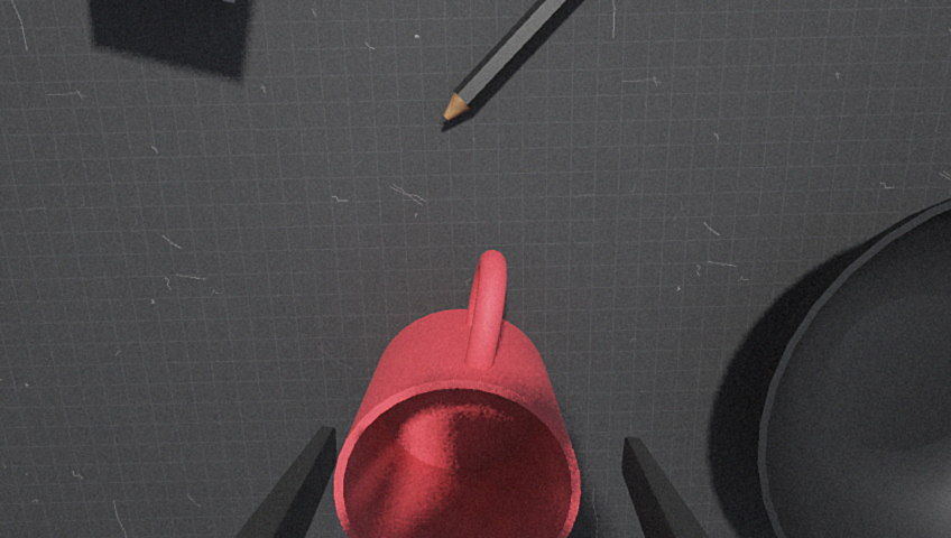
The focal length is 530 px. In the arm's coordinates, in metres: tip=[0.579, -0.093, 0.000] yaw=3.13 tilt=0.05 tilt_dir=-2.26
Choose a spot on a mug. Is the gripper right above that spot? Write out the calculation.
Mug: at (460, 434)
Going straight down, the gripper lands at: (477, 386)
Gap right in the picture: about -0.005 m
Gap up in the picture: about -0.060 m
Picture right, in the arm's axes = (cos(yaw), sin(yaw)) = (cos(3.13), sin(3.13)) = (-1.000, 0.012)
Picture up, in the arm's axes = (-sin(yaw), cos(yaw)) = (-0.012, -1.000)
Move = gap right * picture right + gap up * picture up = -0.005 * (-1.000, 0.012) + (-0.060) * (-0.012, -1.000) = (0.006, 0.060) m
New position = tip + move = (0.579, -0.093) + (0.006, 0.060) = (0.585, -0.033) m
Distance to move = sqrt(0.006^2 + 0.060^2) = 0.060 m
Lined up (within 0.02 m)? 0.060 >= 0.02, so no
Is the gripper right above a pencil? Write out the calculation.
Pencil: at (505, 56)
Going straight down, the gripper lands at: (477, 386)
Gap right in the picture: about 0.010 m
Gap up in the picture: about 0.111 m
Picture right, in the arm's axes = (cos(yaw), sin(yaw)) = (cos(3.13), sin(3.13)) = (-1.000, 0.012)
Picture up, in the arm's axes = (-sin(yaw), cos(yaw)) = (-0.012, -1.000)
Move = gap right * picture right + gap up * picture up = 0.010 * (-1.000, 0.012) + 0.111 * (-0.012, -1.000) = (-0.011, -0.111) m
New position = tip + move = (0.579, -0.093) + (-0.011, -0.111) = (0.568, -0.204) m
Distance to move = sqrt((-0.011)^2 + (-0.111)^2) = 0.112 m
Lined up (within 0.02 m)? 0.112 >= 0.02, so no
